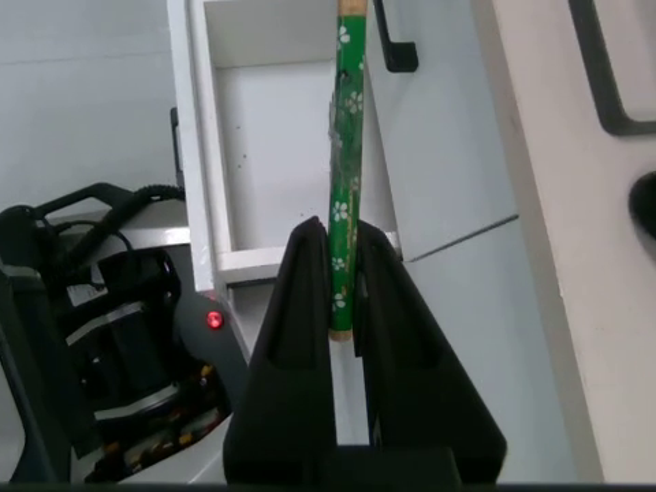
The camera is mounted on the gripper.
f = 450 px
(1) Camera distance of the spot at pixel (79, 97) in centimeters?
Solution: About 93.9 centimetres
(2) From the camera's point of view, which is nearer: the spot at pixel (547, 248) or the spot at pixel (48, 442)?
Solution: The spot at pixel (547, 248)
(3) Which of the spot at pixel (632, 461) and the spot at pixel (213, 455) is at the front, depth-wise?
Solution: The spot at pixel (632, 461)
